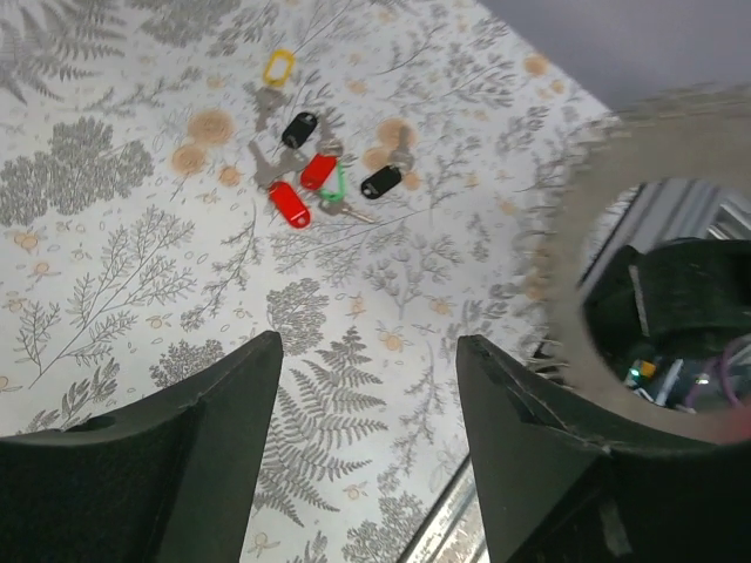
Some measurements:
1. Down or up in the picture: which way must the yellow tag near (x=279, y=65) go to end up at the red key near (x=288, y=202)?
down
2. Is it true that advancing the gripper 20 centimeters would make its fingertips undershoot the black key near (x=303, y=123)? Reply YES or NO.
YES
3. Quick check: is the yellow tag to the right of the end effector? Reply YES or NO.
NO
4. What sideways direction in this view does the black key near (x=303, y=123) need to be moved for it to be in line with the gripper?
right
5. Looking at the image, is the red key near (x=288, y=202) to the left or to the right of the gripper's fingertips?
left
